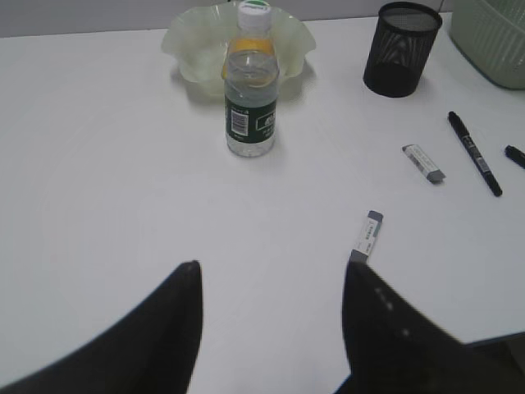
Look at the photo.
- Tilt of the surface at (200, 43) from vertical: 31 deg
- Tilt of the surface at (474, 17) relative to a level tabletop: 85 deg
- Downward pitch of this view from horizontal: 51 deg
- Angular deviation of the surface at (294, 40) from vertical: 39 deg
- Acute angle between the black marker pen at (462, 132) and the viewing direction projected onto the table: 7 deg
